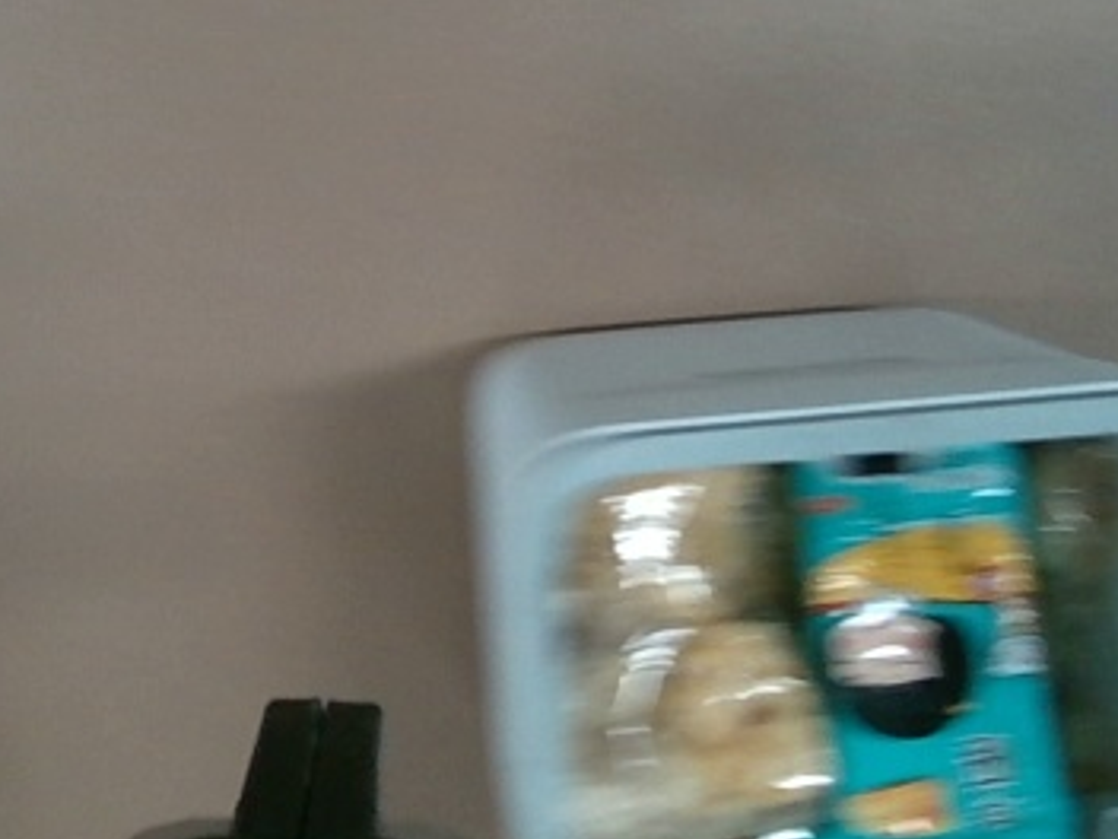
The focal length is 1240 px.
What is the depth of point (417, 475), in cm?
35.7
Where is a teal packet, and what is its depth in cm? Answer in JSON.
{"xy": [913, 541], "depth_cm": 28.1}
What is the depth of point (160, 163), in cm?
33.5
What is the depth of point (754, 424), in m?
0.24
